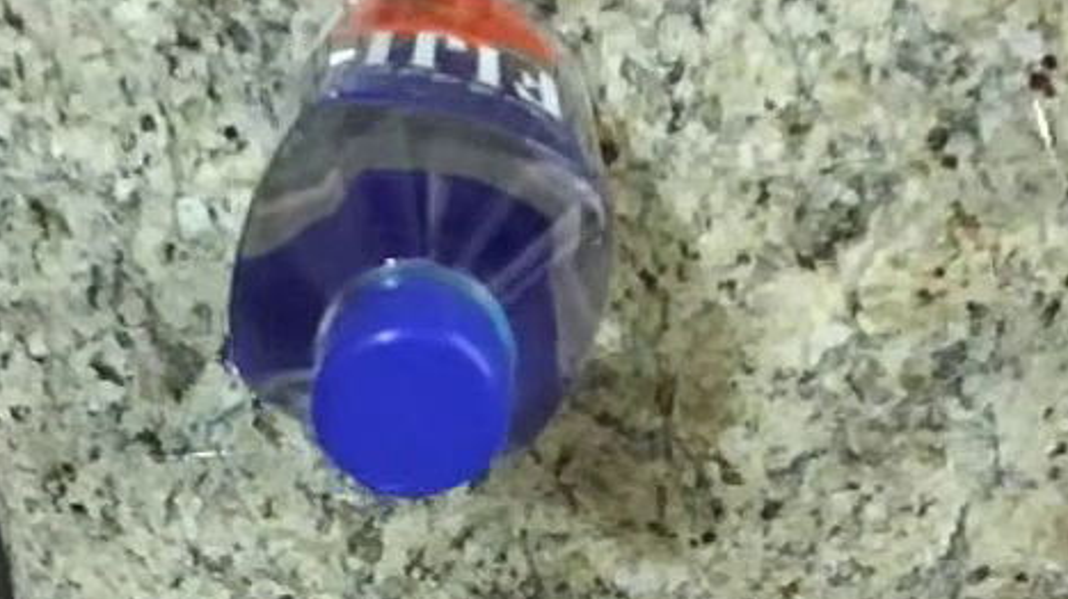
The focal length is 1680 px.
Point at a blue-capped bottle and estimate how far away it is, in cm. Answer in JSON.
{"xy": [431, 211], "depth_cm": 26.1}
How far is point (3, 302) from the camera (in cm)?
43.1
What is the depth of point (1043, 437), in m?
0.44
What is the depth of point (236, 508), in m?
0.46
